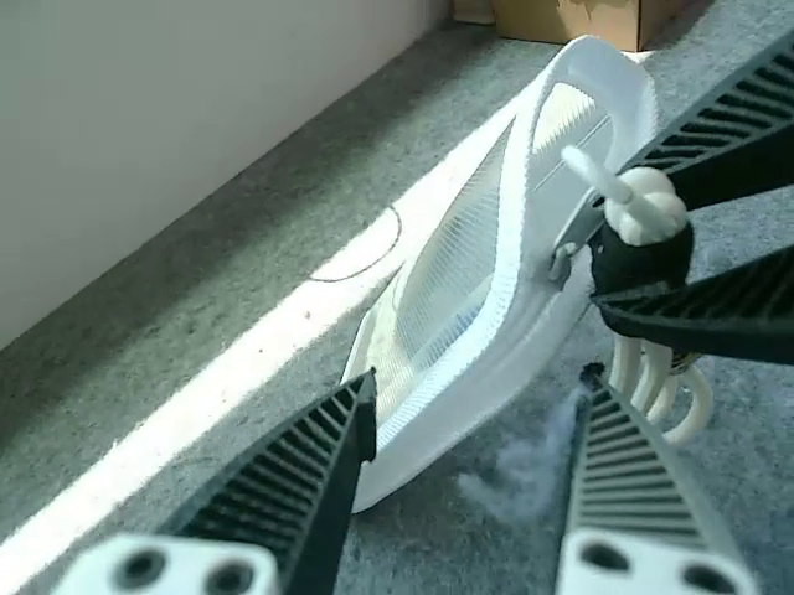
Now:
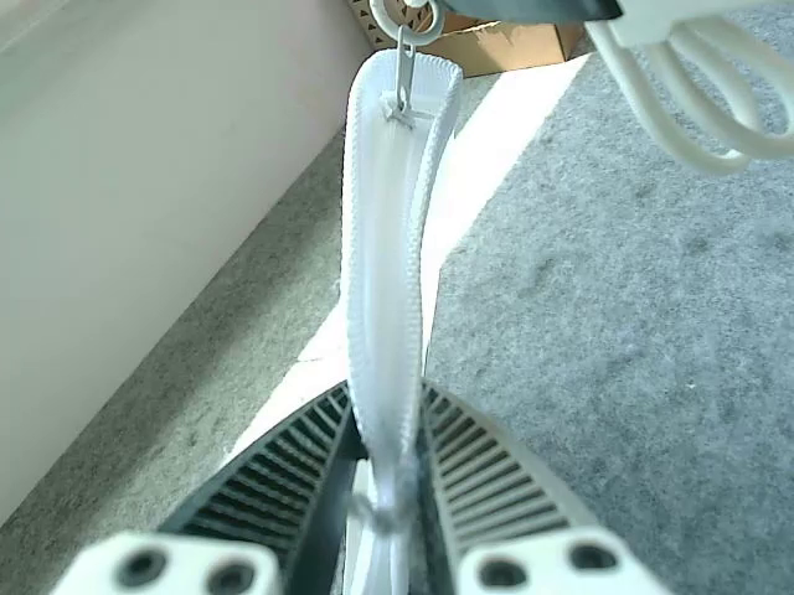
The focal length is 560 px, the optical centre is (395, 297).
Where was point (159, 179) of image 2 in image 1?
[206, 62]
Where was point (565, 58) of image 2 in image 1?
[638, 48]
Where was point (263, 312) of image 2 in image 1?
[282, 223]
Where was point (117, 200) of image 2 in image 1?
[160, 72]
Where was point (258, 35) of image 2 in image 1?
out of view
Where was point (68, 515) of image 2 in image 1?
[52, 369]
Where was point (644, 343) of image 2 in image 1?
hidden
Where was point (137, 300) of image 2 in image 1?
[157, 179]
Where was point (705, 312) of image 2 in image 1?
hidden
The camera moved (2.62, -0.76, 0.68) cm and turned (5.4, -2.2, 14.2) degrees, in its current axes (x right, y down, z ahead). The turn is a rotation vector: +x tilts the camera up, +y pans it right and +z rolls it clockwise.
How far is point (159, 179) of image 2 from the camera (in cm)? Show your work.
Match in image 1: (206, 62)
Lens distortion: small
Corrected for the turn = (206, 62) rotated by (-5.4, 2.2, -14.2) degrees = (192, 172)
Shift in x = 192 - 159 = 33 px
Pixels from centre = 192 - 395 = -203 px
Depth = (focal length · move right - pixels from centre · move ahead) / shift = (560 · 2.62 - (-203) · 0.68) / 33 = (1467.2 - (-138.04)) / 33 = 1605.24 / 33 = 48.6 cm
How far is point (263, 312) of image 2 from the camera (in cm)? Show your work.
Match in image 1: (282, 223)
Lens distortion: small
Corrected for the turn = (282, 223) rotated by (-5.4, 2.2, -14.2) degrees = (297, 303)
Shift in x = 297 - 263 = 34 px
Pixels from centre = 297 - 395 = -98 px
Depth = (focal length · move right - pixels from centre · move ahead) / shift = (560 · 2.62 - (-98) · 0.68) / 34 = (1467.2 - (-66.64)) / 34 = 1533.84 / 34 = 45.1 cm
